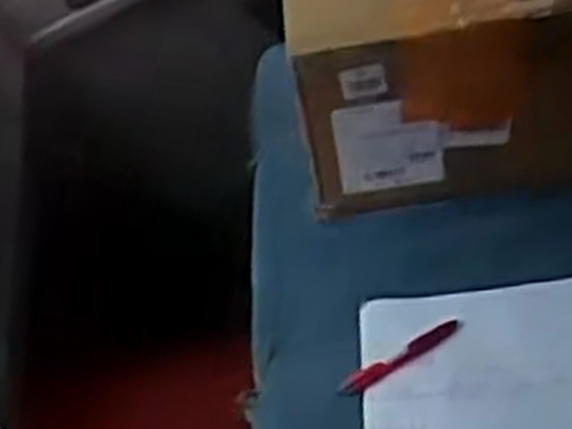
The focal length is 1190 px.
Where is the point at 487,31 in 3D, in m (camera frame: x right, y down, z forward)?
(0.179, -0.163, 1.042)

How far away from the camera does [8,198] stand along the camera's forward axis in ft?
4.242

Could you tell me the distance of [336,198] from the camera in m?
1.125

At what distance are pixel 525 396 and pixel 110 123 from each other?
81.2cm

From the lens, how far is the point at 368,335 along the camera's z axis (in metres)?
1.018

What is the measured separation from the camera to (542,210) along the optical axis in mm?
1102

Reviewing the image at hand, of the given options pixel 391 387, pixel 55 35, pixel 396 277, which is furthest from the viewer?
pixel 55 35

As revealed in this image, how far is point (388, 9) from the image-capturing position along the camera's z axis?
43.29 inches

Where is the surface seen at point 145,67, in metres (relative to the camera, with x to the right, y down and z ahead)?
(-0.177, -0.186, 1.513)

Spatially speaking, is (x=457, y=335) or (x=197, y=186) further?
(x=197, y=186)

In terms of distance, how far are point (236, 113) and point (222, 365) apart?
1.160 feet

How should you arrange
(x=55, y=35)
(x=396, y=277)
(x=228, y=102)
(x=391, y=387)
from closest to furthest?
(x=391, y=387) → (x=396, y=277) → (x=55, y=35) → (x=228, y=102)

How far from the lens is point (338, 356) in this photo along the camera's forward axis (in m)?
1.018

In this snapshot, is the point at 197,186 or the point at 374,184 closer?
the point at 374,184

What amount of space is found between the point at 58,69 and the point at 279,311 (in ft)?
1.794

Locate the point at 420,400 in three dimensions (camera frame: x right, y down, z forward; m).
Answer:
(0.105, 0.145, 0.927)

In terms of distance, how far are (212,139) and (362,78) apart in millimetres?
618

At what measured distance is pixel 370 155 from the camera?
1.110 m

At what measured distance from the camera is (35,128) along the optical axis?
5.008 feet

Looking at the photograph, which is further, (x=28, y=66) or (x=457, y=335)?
(x=28, y=66)

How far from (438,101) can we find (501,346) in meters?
0.247

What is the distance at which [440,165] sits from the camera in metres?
1.120

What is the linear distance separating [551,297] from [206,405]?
0.610 metres
